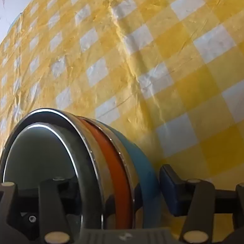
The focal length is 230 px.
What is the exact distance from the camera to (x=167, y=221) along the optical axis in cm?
16.2

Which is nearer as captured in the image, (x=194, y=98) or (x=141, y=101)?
(x=194, y=98)

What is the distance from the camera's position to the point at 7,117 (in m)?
0.40

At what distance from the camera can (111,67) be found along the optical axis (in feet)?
0.82

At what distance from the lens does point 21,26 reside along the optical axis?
1.528 ft

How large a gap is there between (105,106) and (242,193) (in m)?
0.18

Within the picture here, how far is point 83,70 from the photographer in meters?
0.28

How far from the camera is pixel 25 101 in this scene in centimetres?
36.2

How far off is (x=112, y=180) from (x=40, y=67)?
29.4 cm

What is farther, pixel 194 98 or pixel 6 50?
pixel 6 50

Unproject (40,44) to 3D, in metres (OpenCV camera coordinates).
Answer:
(-0.139, -0.131, 0.372)

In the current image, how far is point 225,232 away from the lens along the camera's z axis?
0.13 meters

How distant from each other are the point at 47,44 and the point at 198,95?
273 mm

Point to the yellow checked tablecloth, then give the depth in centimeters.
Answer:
[241,43], 16.1 centimeters

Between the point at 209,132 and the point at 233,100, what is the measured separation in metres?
0.03

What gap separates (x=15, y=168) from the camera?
158mm

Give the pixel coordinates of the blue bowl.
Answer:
(145, 162)

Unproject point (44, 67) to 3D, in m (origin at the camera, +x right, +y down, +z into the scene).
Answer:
(-0.121, -0.085, 0.347)

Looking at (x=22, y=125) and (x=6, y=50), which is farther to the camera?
(x=6, y=50)
